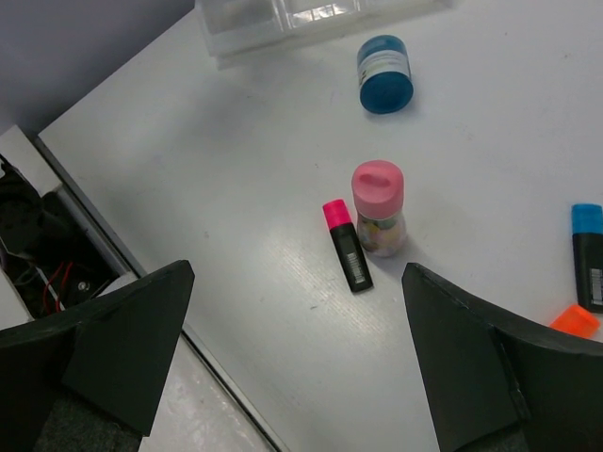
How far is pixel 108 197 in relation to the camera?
514 millimetres

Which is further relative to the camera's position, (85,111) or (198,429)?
(85,111)

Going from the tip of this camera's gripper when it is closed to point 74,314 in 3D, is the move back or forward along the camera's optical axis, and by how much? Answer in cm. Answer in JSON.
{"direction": "back", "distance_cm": 5.9}

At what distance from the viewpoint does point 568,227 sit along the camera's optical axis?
1.199ft

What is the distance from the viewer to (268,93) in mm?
536

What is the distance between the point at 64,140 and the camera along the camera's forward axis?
1.932ft

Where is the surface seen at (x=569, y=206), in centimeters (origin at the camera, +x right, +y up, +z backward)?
(26.5, 1.7, -37.4)

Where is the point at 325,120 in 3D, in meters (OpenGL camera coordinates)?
(0.021, 0.137, -0.492)

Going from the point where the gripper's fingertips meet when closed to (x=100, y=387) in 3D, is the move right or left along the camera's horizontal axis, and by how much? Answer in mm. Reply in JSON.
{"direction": "left", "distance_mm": 44}

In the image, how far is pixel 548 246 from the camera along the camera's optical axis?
362mm

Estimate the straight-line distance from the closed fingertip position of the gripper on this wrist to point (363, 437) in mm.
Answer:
250

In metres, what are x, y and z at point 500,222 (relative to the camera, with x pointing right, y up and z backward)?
(0.198, 0.001, -0.382)

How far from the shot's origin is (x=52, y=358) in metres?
0.071

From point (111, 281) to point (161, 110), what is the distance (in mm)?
275

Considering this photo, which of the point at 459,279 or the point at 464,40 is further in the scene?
the point at 464,40

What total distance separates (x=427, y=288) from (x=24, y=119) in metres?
0.755

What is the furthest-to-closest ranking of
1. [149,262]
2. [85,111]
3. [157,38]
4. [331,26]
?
[157,38]
[85,111]
[331,26]
[149,262]

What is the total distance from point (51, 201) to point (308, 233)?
1.259ft

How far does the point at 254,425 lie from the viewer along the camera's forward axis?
0.347 meters

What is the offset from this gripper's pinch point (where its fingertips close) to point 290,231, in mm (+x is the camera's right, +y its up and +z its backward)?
(-16, 10, -280)

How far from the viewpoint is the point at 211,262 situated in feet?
1.424

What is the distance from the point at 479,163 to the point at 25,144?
677mm

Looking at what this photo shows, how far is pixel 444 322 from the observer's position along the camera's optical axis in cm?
10.3

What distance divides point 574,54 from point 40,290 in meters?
0.737

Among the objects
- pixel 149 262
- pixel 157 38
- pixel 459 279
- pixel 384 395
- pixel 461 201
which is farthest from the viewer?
pixel 157 38

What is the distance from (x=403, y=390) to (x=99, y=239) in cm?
40.9

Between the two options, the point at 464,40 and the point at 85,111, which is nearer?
the point at 464,40
